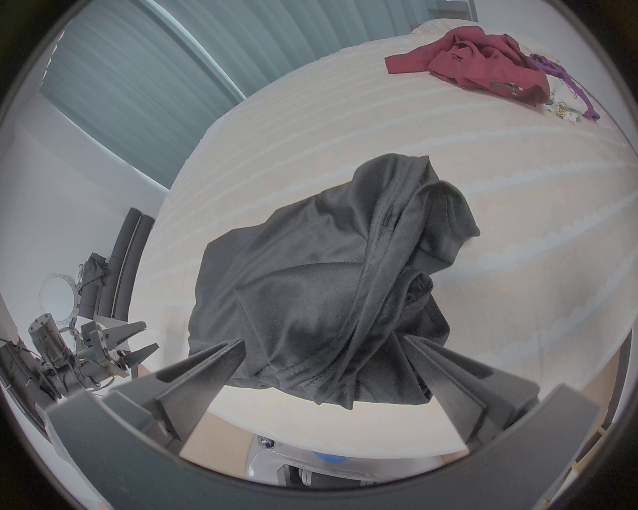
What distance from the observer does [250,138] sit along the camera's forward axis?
0.405 metres

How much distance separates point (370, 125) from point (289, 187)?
16.0 cm

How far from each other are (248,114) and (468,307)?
86.7 centimetres

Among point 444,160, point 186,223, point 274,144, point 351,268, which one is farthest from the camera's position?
point 186,223

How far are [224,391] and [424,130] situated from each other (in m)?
0.415

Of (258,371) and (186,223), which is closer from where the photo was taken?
(258,371)

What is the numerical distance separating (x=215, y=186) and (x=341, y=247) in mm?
389

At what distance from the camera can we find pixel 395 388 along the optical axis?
9.0 centimetres

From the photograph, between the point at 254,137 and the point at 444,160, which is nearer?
the point at 444,160

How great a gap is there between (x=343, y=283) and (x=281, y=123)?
16.91 inches

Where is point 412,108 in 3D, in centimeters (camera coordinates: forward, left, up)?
(19.9, -14.9, 23.4)

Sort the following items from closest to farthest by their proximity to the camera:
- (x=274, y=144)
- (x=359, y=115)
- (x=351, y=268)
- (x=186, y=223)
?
1. (x=351, y=268)
2. (x=359, y=115)
3. (x=274, y=144)
4. (x=186, y=223)

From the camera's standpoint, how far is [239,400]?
0.481 ft

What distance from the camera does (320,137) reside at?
0.844ft

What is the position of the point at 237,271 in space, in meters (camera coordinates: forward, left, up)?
(0.190, 0.095, -0.018)

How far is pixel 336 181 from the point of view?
8.02 inches

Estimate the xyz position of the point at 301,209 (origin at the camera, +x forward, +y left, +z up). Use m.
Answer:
(0.183, 0.018, 0.050)

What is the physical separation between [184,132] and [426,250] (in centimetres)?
205.9

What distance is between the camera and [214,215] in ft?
1.029

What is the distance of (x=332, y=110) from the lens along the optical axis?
0.284 metres

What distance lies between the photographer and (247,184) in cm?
29.9

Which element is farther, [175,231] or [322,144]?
[175,231]

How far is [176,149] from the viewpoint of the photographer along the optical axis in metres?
1.278
